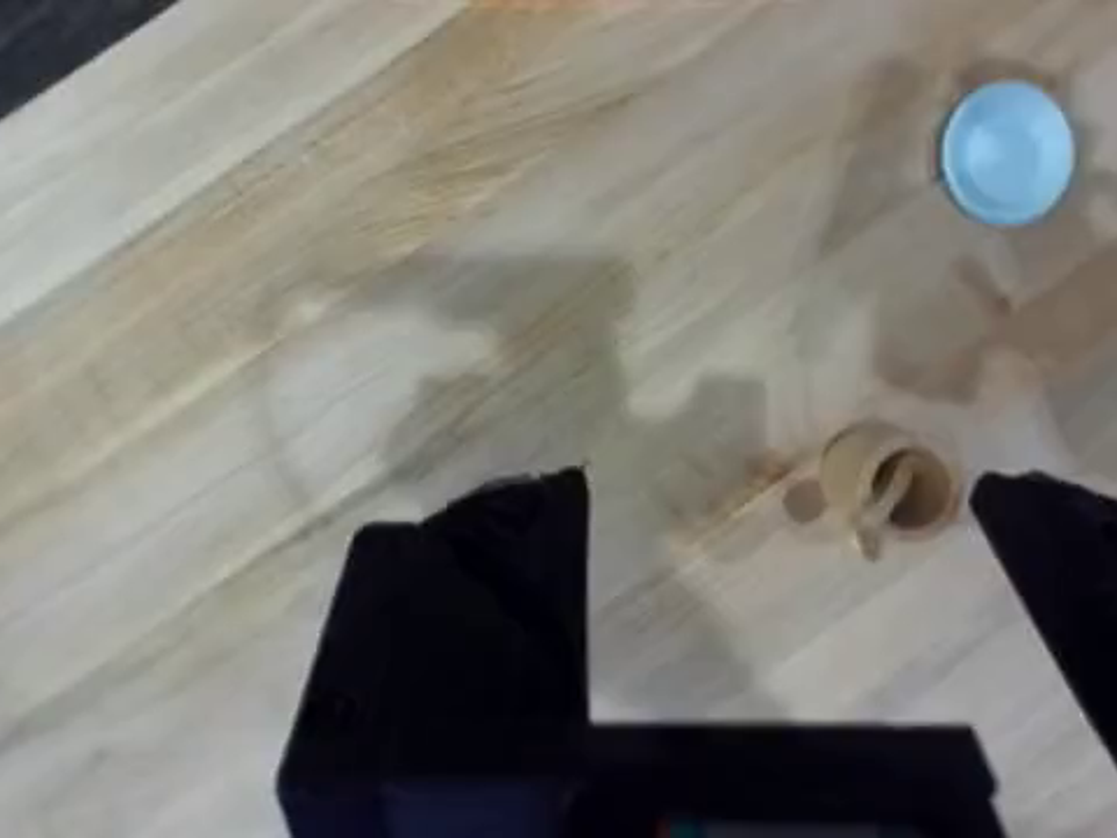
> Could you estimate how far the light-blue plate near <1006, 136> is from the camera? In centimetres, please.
49.5 centimetres
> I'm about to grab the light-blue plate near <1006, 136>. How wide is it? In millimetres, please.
81 millimetres
